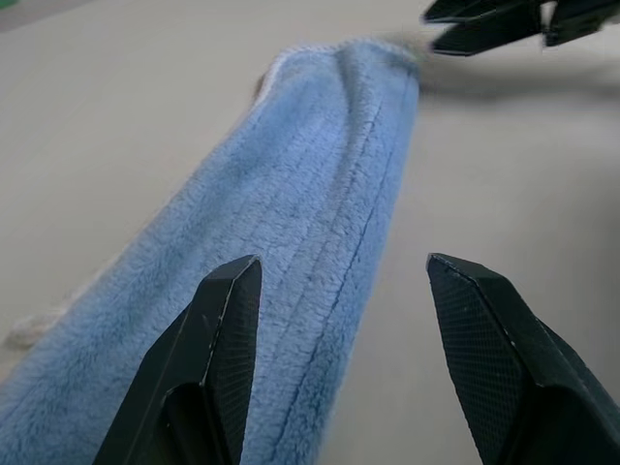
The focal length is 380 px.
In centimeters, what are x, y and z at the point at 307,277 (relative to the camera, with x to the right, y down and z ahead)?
(-0.1, 1.7, 15.0)

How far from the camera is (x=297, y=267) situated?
0.153 m

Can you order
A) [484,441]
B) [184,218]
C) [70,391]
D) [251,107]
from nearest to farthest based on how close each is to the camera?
[484,441], [70,391], [184,218], [251,107]

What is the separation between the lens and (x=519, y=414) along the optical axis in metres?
0.061

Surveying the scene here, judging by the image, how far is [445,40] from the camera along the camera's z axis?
26.1cm

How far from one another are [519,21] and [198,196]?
0.216 meters

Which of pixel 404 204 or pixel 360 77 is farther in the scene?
pixel 360 77

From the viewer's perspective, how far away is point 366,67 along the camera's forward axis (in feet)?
0.876

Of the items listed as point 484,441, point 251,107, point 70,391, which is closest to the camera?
point 484,441

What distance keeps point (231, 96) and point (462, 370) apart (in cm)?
23.7

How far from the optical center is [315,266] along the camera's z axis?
15.3 cm

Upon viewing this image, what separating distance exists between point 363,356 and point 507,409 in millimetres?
70

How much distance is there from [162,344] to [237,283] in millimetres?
19

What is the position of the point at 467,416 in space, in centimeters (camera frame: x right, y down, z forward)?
(3.3, 3.8, 7.9)

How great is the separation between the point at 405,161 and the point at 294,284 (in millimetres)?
106

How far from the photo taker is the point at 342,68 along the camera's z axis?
0.271 metres

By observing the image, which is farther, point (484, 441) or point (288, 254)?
point (288, 254)

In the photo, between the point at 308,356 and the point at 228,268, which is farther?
the point at 308,356

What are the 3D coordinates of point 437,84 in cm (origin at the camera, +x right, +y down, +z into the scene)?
(9.0, -10.5, 26.8)

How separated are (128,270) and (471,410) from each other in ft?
0.427

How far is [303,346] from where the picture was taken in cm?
13.1

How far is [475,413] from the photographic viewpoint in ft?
0.247

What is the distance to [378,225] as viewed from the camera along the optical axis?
17.4 cm
